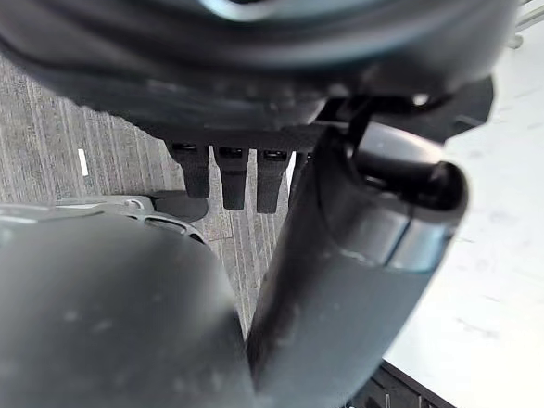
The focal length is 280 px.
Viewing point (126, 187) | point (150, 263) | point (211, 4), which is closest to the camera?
point (211, 4)

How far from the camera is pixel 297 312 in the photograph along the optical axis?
6.0cm

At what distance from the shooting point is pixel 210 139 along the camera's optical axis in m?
0.105

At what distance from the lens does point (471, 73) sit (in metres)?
0.049

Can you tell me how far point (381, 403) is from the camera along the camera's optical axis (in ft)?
1.534

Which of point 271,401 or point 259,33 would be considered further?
point 271,401

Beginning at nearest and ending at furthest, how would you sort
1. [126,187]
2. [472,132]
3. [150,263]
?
[150,263]
[472,132]
[126,187]

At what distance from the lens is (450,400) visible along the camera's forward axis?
34.3 centimetres

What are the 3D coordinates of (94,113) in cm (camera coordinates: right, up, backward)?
(-34.5, 17.5, -55.1)

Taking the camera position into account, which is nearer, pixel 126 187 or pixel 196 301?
pixel 196 301

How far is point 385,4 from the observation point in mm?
39

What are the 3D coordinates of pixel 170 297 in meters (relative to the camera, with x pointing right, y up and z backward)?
(-0.021, -0.019, -0.058)

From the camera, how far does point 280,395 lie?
0.073 meters

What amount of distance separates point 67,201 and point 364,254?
646mm

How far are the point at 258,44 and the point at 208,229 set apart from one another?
628 millimetres

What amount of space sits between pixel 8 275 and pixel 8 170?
2.081 ft

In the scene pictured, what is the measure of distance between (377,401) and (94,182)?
2.183 feet

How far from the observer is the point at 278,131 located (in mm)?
91

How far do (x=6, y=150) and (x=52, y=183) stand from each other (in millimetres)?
86

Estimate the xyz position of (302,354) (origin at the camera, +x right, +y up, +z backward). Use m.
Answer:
(0.007, -0.035, -0.065)

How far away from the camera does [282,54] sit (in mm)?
44

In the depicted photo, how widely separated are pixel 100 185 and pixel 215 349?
23.97 inches

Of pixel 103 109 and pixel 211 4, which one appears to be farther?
pixel 103 109
